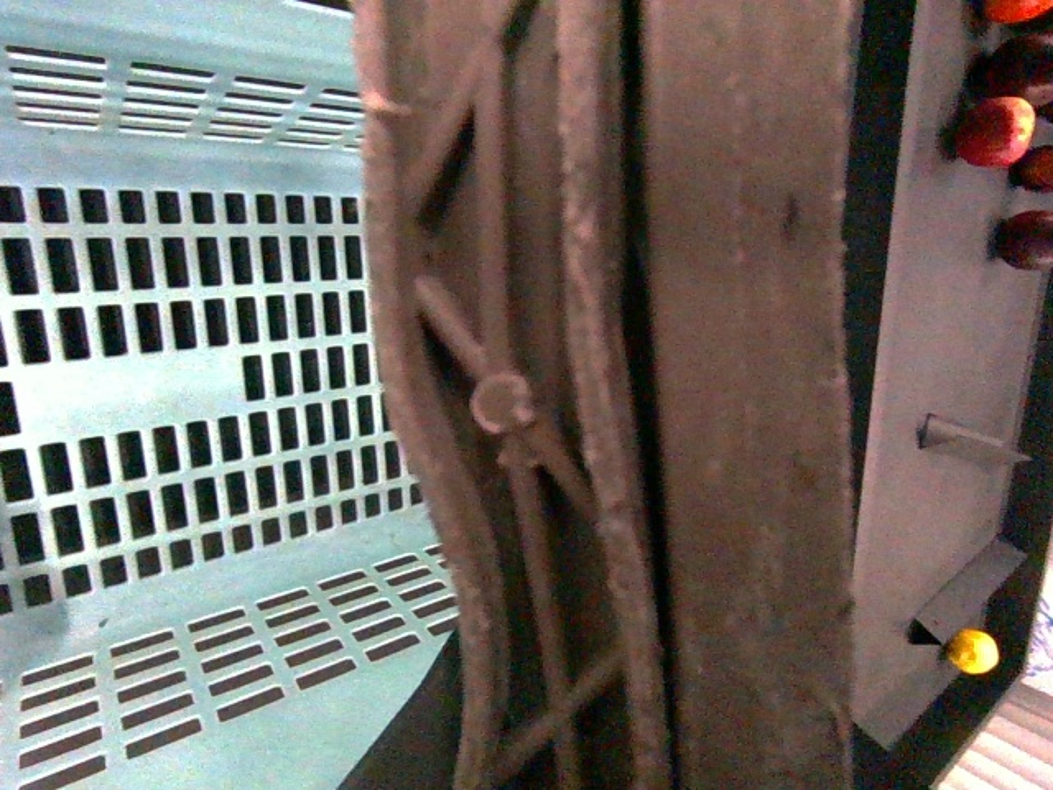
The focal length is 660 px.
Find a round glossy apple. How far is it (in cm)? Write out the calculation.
Pixel: (992, 139)
Endpoints: (994, 99), (994, 167)
Apparent span = 167 - 99 = 68 px
Physical span ≈ 7.0 cm
Depth = focal length · physical span / apparent span = 660 · 7.0 / 68 = 67.9 cm
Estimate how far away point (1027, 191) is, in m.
0.93
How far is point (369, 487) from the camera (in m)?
0.35
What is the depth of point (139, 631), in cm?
29.1
